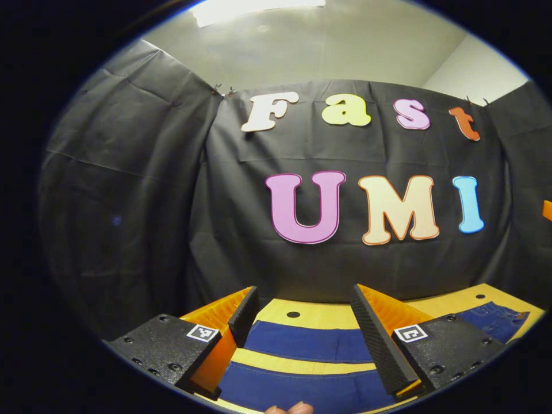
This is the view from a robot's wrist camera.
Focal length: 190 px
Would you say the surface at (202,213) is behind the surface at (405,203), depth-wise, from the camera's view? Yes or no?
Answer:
Yes.
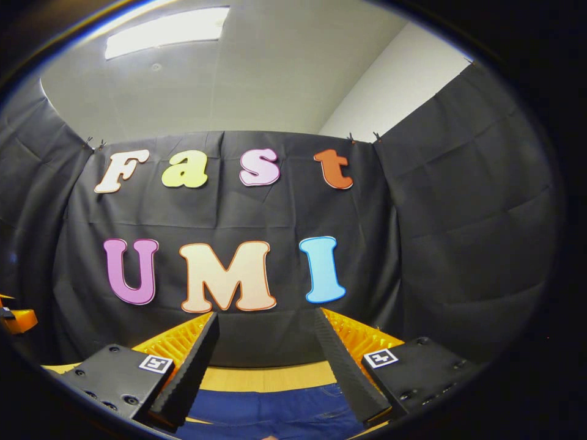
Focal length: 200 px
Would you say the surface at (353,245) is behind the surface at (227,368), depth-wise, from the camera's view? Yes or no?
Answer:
Yes.
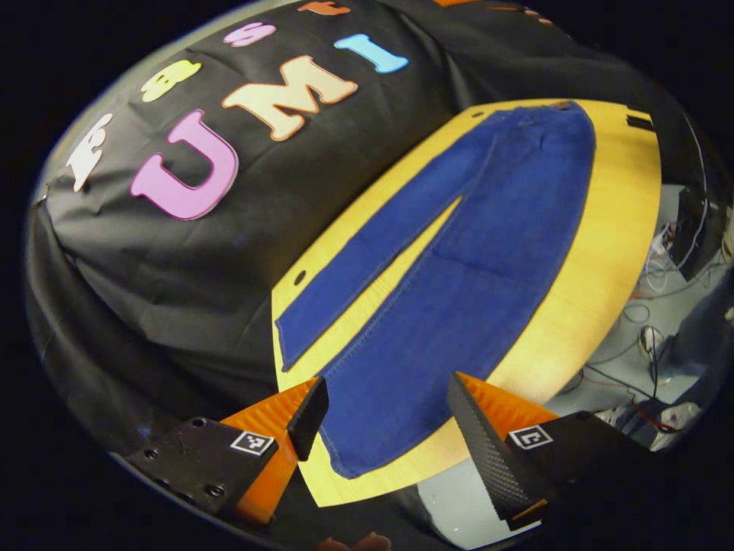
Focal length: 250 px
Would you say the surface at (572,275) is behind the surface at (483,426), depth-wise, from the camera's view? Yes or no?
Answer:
Yes.
